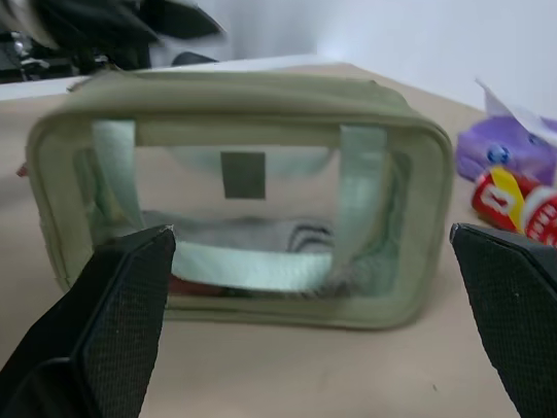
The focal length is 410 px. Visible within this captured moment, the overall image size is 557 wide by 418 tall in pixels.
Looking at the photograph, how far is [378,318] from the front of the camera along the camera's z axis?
29.0cm

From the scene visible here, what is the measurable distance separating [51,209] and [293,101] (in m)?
0.160

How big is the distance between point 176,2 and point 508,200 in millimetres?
334

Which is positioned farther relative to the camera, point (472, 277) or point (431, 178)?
point (431, 178)

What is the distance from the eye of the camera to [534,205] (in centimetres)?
36.5

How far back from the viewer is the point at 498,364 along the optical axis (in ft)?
0.270

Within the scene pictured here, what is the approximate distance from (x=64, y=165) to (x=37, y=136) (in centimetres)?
2.1

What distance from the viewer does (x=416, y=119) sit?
225mm

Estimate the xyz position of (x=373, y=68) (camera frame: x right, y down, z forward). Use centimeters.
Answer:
(21.6, -32.0, 91.8)

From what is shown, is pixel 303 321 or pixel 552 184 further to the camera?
pixel 552 184

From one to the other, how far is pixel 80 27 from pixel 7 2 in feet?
0.175

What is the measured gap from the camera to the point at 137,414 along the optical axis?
73mm

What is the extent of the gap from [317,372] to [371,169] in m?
0.136

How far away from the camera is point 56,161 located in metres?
0.234

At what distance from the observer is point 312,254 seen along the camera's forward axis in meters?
0.261

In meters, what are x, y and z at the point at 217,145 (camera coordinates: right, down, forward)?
(-0.035, -0.036, 0.233)

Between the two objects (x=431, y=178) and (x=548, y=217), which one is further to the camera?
(x=548, y=217)

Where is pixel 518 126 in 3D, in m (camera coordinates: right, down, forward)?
(0.265, -0.092, 0.448)

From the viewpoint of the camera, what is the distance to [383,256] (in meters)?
0.280

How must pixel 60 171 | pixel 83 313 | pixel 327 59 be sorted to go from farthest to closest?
pixel 327 59
pixel 60 171
pixel 83 313

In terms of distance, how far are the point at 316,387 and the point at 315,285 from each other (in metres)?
0.063

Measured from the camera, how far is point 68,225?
254mm

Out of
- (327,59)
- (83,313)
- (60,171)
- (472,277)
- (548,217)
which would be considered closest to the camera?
(83,313)
